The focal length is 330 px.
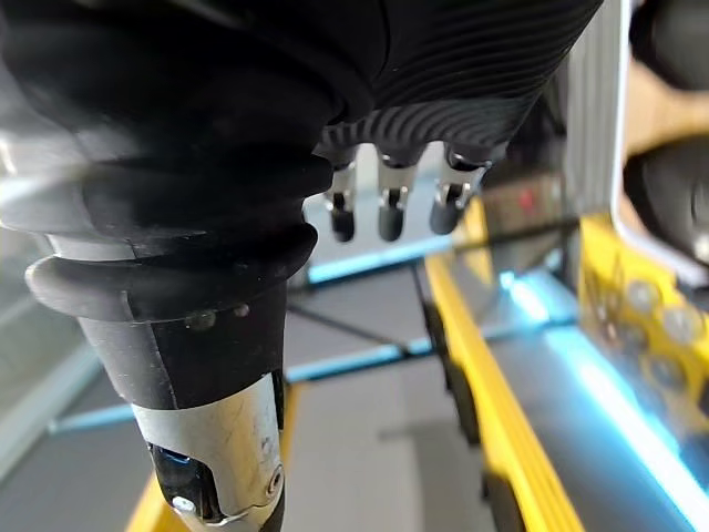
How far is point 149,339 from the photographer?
6.6 cm

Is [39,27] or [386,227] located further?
[386,227]

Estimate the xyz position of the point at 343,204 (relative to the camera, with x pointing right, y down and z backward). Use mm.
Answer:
(-1, -40, -178)

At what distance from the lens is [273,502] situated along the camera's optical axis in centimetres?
10.4

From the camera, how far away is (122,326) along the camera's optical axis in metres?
0.064

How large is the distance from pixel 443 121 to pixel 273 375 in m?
0.089

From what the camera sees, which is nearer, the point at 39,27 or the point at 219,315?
the point at 39,27

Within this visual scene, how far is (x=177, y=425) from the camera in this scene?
0.077m

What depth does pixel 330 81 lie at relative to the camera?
59mm

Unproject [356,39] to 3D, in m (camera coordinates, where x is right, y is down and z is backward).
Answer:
(0.002, -0.040, -0.056)

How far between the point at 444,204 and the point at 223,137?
0.144 metres

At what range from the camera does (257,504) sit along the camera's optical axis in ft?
0.314

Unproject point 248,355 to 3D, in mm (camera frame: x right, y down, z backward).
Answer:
(-22, 17, -76)

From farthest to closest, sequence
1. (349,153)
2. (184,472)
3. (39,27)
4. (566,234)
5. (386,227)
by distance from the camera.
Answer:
1. (566,234)
2. (386,227)
3. (349,153)
4. (184,472)
5. (39,27)

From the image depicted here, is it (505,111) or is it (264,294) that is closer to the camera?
(264,294)

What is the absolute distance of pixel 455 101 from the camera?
0.303 feet

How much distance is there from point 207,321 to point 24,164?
3.7cm

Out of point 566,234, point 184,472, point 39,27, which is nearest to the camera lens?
point 39,27

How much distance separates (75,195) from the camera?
0.163 feet

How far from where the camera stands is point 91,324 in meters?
0.065

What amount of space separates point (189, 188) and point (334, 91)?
31mm

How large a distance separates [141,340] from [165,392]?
1.4cm

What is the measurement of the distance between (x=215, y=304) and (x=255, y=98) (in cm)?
3.6
